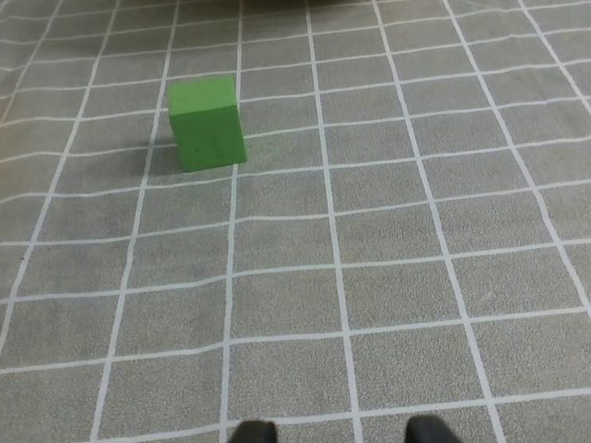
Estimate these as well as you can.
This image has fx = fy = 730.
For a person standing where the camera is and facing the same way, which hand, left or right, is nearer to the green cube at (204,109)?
left
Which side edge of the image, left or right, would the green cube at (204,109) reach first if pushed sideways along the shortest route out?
left
